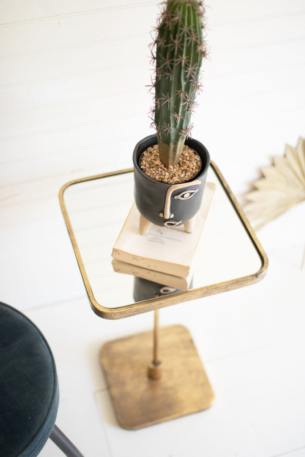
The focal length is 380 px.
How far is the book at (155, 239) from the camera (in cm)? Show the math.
Opposite edges: (208, 182), (177, 277)
Real span ≈ 21.8 cm
Span in the image = √((208 - 177)² + (277 - 182)²) = 100 px
Depth = focal length · real span / span in the image = 380 · 21.8 / 100 = 82.8 cm
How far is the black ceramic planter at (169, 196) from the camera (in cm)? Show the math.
Opposite edges: (155, 135), (155, 224)
Real span ≈ 17.7 cm
Span in the image = 224 - 135 = 89 px
Depth = focal length · real span / span in the image = 380 · 17.7 / 89 = 75.6 cm
